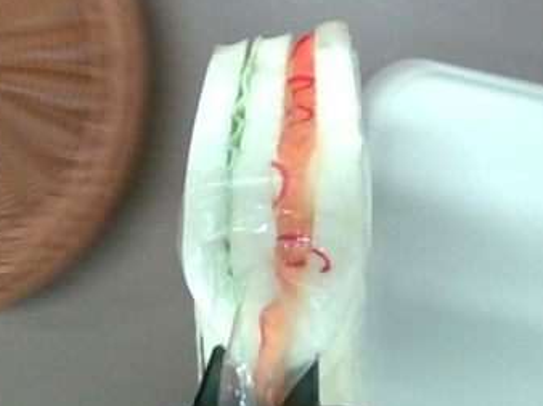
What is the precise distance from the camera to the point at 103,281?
40.9 centimetres

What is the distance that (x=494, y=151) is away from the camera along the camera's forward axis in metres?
0.349

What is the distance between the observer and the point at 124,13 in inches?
12.50

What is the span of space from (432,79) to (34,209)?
0.821ft

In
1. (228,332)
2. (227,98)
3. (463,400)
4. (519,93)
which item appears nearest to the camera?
(228,332)

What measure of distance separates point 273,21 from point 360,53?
5.3 centimetres

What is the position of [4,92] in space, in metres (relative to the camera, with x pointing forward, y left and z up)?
(0.384, 0.160, 0.067)

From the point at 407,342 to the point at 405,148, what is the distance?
0.120m

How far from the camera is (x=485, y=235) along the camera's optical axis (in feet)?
1.178

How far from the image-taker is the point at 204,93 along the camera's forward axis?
18.0 centimetres

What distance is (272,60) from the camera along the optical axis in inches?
7.29

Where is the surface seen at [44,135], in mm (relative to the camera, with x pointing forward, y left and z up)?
(383, 136, 41)

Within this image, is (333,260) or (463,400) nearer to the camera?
(333,260)

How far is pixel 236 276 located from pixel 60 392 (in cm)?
33.1

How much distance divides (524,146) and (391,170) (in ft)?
0.253

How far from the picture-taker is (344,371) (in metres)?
0.154

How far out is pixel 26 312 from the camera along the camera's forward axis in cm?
42.3

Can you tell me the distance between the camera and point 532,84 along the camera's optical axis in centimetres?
33.8

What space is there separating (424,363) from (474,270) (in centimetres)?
6.6

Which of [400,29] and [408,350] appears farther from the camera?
[408,350]

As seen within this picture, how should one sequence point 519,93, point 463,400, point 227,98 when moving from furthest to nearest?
point 463,400
point 519,93
point 227,98

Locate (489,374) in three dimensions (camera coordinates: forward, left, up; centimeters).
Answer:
(37.5, -13.3, -10.5)

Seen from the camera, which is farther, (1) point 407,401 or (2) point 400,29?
(1) point 407,401
